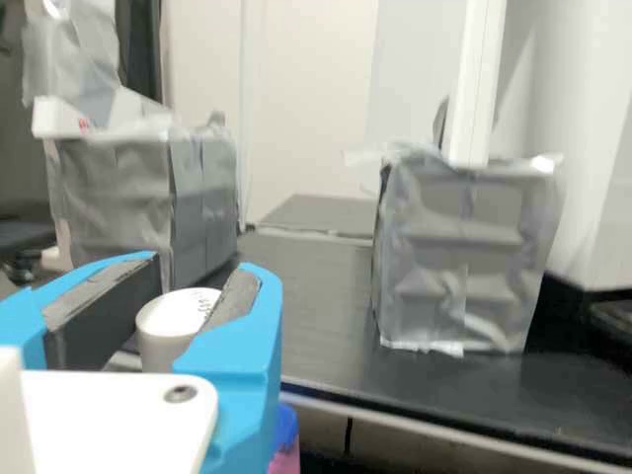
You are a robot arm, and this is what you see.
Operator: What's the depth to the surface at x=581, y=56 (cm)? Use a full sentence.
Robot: The surface at x=581, y=56 sits 25.3 cm from the camera.
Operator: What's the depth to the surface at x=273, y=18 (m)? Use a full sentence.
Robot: The depth of the surface at x=273, y=18 is 1.066 m.
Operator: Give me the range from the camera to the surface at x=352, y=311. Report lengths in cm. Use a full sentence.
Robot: The camera sees the surface at x=352, y=311 at a depth of 30.7 cm.
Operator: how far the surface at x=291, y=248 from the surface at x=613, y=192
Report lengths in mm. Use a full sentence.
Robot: distance from the surface at x=291, y=248 to the surface at x=613, y=192 is roughly 277 mm
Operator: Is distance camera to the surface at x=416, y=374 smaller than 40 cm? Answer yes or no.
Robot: Yes.
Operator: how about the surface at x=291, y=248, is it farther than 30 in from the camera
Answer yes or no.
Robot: No.
